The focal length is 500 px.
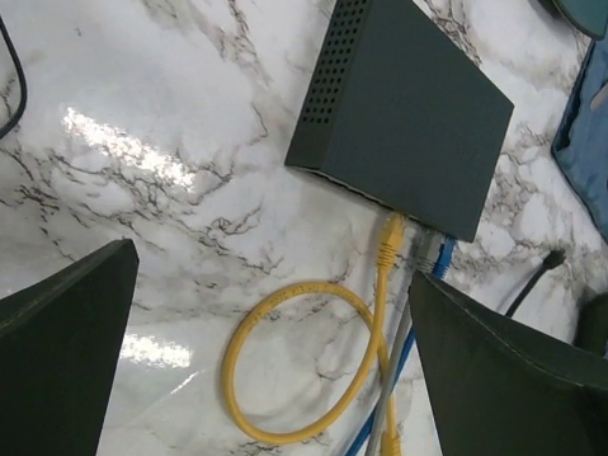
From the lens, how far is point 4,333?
8.9cm

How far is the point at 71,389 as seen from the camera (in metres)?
0.109

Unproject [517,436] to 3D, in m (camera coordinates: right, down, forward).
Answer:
(0.035, 0.034, 0.081)

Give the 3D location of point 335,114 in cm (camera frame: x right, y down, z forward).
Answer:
(1.5, -5.2, 22.9)

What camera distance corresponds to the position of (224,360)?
244 mm

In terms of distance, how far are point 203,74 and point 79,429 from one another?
0.479 ft

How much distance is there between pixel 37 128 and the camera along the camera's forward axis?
0.168m

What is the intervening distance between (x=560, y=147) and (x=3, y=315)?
0.474 meters

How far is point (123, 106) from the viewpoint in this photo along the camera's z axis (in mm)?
187

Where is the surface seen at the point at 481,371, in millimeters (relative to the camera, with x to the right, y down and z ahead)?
(34, 27, 96)

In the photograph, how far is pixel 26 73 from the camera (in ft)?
0.534

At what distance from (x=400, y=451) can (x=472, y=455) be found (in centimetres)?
30.4

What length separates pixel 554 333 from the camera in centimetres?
54.8

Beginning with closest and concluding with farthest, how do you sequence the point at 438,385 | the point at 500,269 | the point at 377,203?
the point at 438,385, the point at 377,203, the point at 500,269

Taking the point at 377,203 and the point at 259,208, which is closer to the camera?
the point at 259,208

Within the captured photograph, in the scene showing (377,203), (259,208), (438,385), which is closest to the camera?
(438,385)

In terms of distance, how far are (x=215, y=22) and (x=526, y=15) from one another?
10.97 inches

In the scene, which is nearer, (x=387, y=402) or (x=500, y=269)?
(x=387, y=402)

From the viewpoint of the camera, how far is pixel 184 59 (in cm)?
20.0

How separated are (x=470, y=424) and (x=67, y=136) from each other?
15.8 cm

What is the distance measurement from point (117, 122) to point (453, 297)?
5.46 inches

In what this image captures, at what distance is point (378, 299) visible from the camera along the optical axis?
292 mm

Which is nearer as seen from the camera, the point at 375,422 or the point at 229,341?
the point at 229,341
